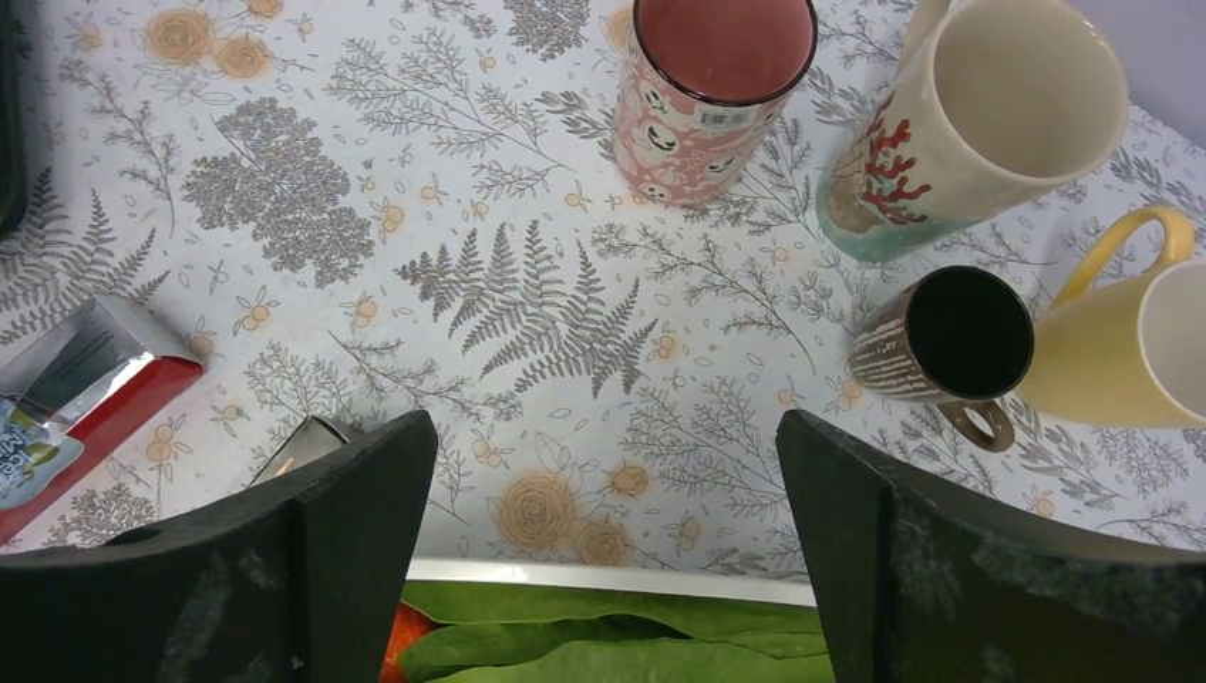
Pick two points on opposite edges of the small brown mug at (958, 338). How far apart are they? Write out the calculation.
True size ≈ 7.2 cm
Opposite edges: (925, 403), (991, 274)
Apparent size = √((991 - 925)² + (403 - 274)²) = 145 px
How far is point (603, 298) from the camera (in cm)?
37.3
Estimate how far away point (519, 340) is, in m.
0.36
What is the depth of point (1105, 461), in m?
0.38
